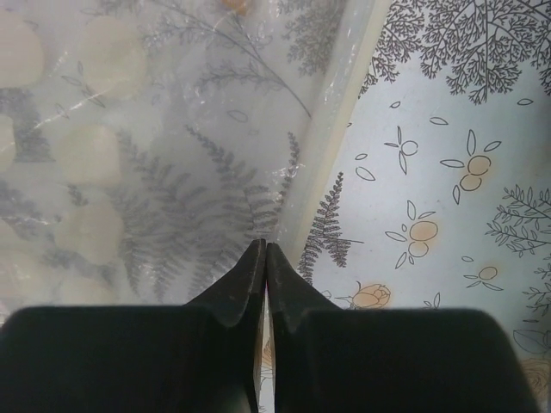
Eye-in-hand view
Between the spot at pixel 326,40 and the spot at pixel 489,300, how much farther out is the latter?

4.7 cm

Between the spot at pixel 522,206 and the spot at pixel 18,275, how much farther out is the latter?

2.9 cm

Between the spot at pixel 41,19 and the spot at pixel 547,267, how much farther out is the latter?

3.7 cm

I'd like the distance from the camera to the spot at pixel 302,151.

14.4 cm

